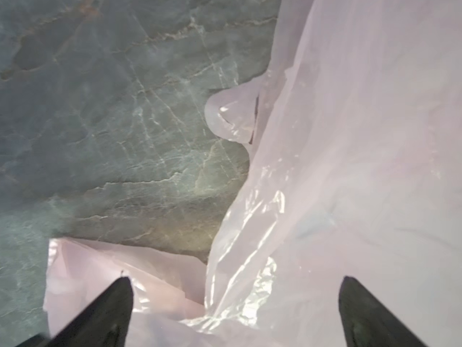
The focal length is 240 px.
Q1. Still short of the pale pink plastic bag at (411, 139) after the jaws advance 100 millimeters straight ahead?
A1. No

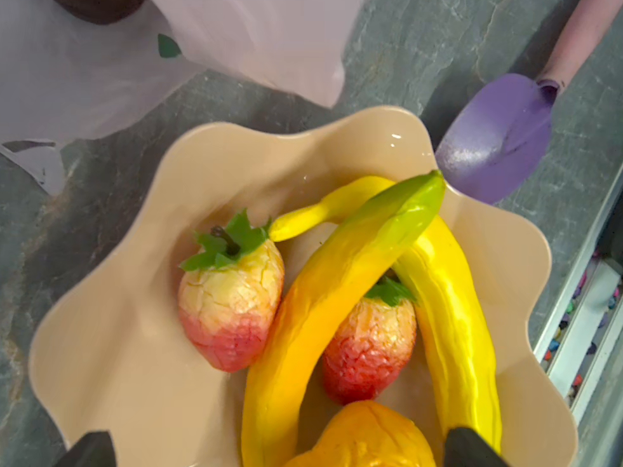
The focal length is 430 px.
Q2. Still short of the red strawberry at (367, 355) after the jaws advance 50 millimeters straight ahead?
A2. Yes

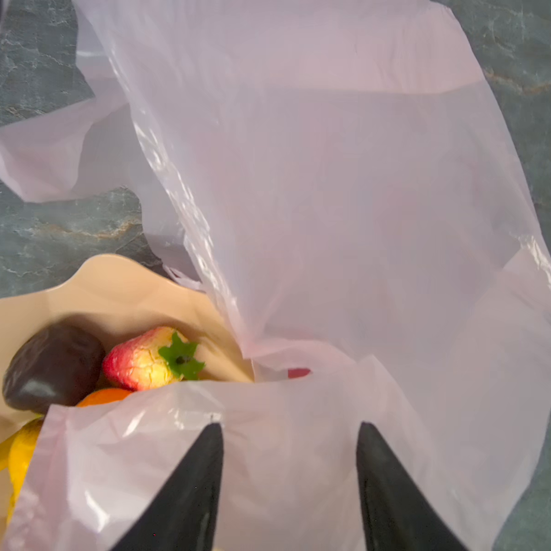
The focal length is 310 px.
Q3. Still short of the scalloped bowl at (114, 299) after the jaws advance 79 millimeters straight ahead?
A3. Yes

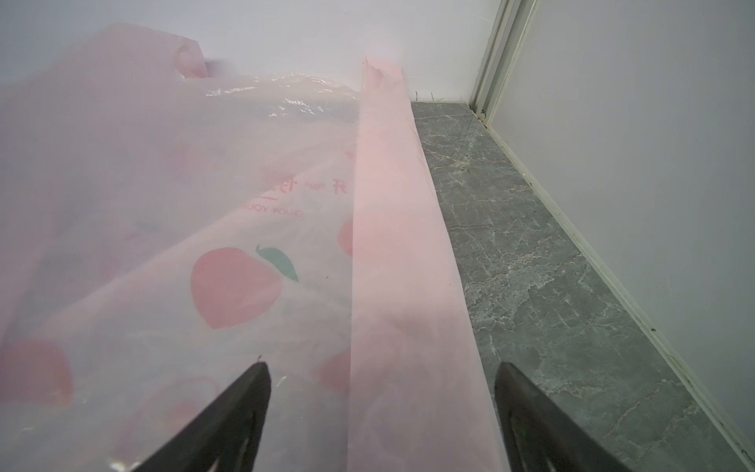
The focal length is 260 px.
Q4. Still short of the pale pink plastic bag at (205, 300) after the jaws advance 170 millimeters straight ahead?
A4. No

